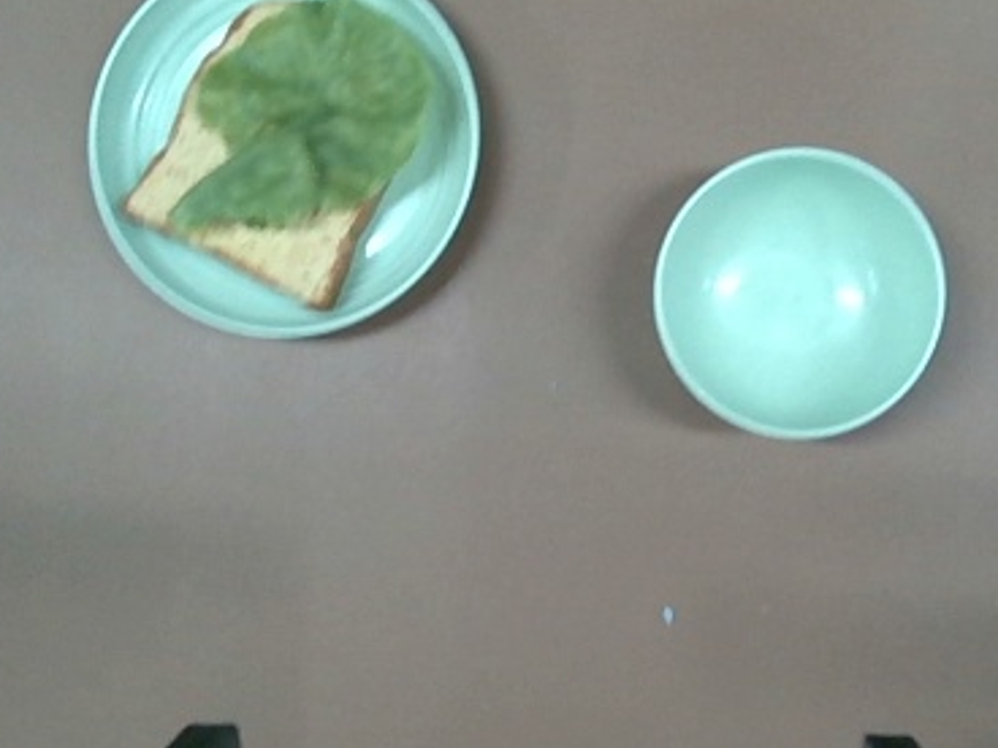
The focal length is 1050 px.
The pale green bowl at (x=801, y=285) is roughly 13.6 centimetres across.
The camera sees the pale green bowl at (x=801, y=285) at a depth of 53.3 centimetres.
